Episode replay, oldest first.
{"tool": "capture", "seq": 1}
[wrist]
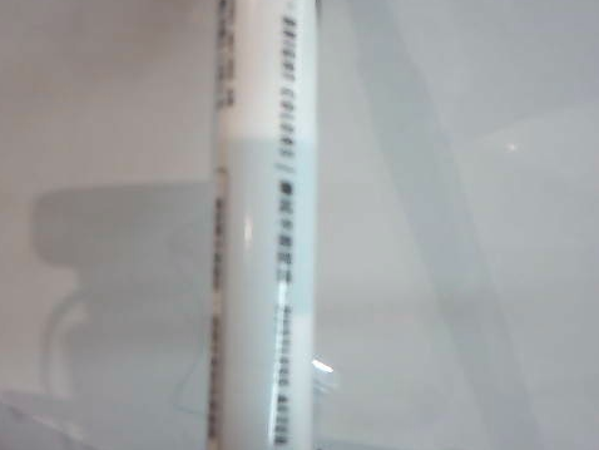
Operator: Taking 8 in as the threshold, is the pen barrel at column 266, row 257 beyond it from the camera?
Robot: No.
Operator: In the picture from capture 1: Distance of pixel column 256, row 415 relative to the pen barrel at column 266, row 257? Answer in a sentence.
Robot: As the crow flies, the pen barrel at column 266, row 257 to pixel column 256, row 415 is 0.8 in.
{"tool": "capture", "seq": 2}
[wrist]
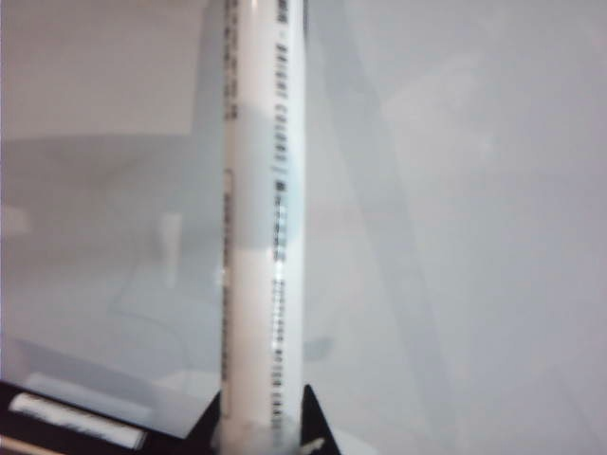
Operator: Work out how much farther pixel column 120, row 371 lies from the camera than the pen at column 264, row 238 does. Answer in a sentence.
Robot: The distance from the camera to pixel column 120, row 371 exceeds that to the pen at column 264, row 238 by 8.8 in.
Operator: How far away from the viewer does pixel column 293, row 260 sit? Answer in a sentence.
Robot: As far as I can tell, pixel column 293, row 260 is 3.1 in from the camera.
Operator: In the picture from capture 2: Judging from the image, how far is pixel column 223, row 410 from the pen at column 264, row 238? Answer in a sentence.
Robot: Measured point to point, pixel column 223, row 410 and the pen at column 264, row 238 are 1.2 in apart.
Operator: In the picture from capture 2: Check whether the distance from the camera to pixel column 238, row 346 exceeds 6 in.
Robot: No.
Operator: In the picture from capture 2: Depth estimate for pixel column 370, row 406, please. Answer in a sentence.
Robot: The distance between the lens and pixel column 370, row 406 is 11.8 in.
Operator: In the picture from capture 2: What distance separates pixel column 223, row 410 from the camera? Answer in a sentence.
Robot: Pixel column 223, row 410 has a depth from the camera of 3.0 in.
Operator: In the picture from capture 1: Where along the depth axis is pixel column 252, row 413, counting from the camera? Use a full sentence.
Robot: The distance from the camera to pixel column 252, row 413 comes out to 3.0 in.
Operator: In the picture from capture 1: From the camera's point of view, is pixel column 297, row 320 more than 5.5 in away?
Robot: No.
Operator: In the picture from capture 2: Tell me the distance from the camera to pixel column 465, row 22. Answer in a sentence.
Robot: The camera is separated from pixel column 465, row 22 by 10.8 in.
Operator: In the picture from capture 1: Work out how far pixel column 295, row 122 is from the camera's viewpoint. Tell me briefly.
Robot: Pixel column 295, row 122 is at a depth of 3.2 in.
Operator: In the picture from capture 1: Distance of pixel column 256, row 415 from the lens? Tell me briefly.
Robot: Pixel column 256, row 415 is at a depth of 3.0 in.
